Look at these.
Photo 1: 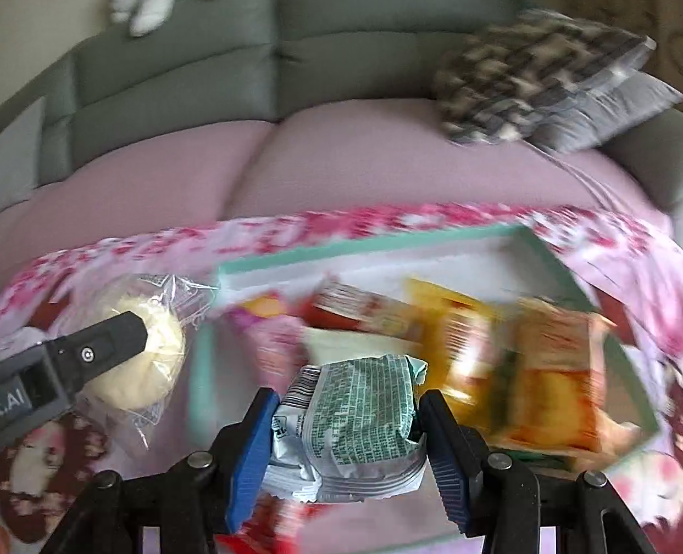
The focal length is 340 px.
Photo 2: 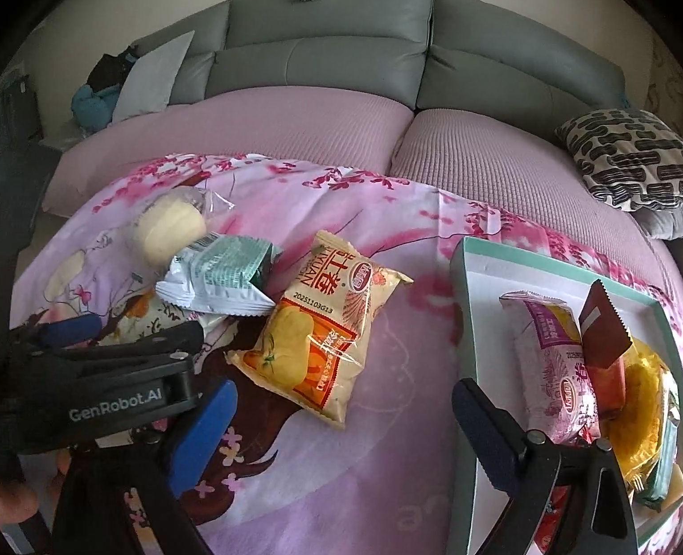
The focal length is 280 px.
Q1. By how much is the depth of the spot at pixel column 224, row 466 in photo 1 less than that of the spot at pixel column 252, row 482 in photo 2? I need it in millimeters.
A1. 29

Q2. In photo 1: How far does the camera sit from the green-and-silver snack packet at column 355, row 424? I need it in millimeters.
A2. 102

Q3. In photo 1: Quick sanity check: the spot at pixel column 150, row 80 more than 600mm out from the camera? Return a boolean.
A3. True

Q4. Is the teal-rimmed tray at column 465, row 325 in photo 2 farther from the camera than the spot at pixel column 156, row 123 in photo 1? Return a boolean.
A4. False

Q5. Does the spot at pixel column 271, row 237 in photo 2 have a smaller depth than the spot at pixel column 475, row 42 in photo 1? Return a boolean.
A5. True

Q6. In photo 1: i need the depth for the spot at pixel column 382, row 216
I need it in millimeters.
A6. 364

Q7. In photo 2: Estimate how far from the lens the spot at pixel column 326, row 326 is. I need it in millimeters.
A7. 129

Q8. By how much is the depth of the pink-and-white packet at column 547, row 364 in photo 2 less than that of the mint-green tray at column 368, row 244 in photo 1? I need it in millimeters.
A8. 182

